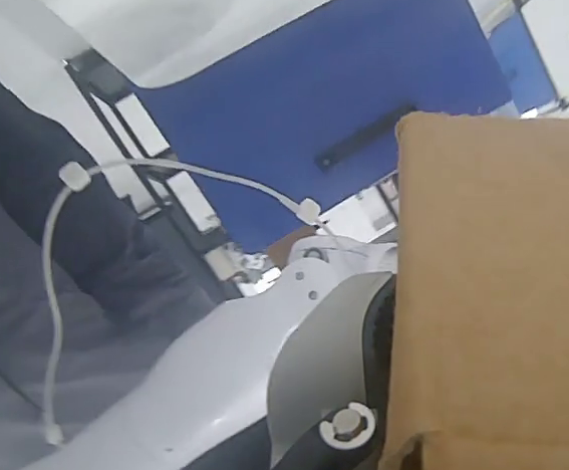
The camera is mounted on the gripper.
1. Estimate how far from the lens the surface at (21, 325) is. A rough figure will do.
642 millimeters
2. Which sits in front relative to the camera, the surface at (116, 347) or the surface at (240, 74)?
The surface at (240, 74)
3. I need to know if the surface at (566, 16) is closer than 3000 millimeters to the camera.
No
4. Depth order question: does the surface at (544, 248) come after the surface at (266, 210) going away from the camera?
No
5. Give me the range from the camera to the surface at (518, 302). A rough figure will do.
72 millimeters
